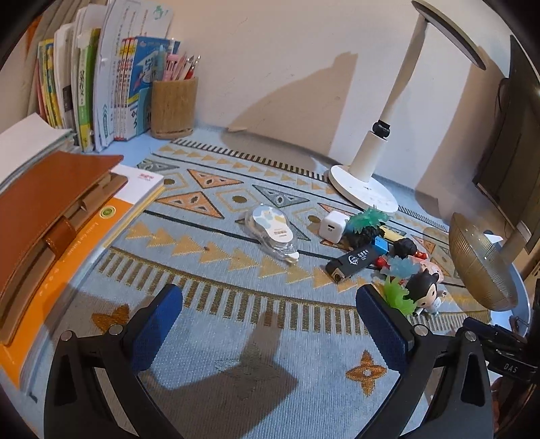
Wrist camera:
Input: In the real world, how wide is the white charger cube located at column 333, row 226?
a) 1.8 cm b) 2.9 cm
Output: b
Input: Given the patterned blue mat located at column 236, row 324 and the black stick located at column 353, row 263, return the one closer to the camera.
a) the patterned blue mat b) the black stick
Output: a
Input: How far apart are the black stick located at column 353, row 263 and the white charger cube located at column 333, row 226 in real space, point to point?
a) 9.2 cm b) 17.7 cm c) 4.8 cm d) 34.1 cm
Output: c
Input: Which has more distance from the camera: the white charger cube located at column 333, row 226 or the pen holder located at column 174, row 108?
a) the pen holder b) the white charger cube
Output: a
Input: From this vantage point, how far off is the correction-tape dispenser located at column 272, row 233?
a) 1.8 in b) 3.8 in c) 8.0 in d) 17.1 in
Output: c
